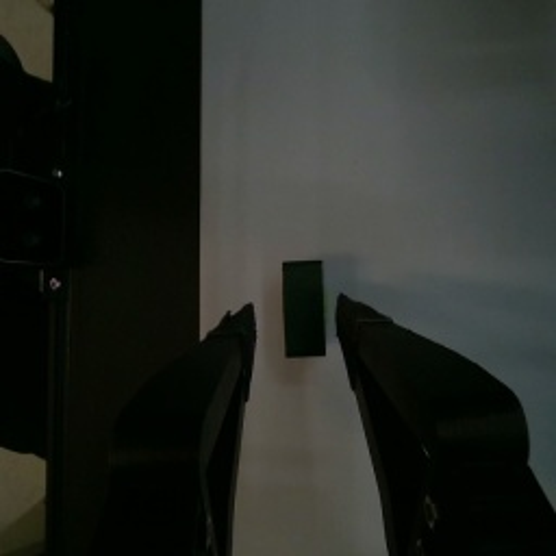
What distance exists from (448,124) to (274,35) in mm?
116

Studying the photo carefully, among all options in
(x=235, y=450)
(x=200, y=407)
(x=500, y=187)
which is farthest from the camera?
(x=500, y=187)

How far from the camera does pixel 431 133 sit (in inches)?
8.01

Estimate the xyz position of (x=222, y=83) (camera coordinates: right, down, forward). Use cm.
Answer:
(-3.8, -9.6, 22.3)

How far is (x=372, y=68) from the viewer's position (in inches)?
8.22

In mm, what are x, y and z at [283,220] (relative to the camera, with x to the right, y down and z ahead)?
(2, -28, 215)

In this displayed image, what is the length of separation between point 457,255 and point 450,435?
15.1 cm

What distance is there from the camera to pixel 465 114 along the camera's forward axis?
20.1cm

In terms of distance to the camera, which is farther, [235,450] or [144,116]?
[144,116]

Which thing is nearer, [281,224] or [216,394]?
[216,394]

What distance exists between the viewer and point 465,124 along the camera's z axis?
7.89 inches

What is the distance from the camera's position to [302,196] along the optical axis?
21.4 centimetres

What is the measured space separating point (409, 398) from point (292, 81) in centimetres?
17.8

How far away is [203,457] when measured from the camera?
0.072 m

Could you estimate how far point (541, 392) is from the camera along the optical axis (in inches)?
7.34

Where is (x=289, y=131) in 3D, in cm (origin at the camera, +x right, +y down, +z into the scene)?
(0.6, -7.0, 21.5)

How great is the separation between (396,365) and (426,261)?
0.130 metres

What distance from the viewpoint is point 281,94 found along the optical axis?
21.6 cm

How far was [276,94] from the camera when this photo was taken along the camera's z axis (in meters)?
0.217

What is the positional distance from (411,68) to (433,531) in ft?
0.641

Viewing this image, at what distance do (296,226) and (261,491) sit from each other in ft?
0.418

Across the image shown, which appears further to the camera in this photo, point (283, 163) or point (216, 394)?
point (283, 163)

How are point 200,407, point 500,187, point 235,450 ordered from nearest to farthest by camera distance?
point 200,407
point 235,450
point 500,187
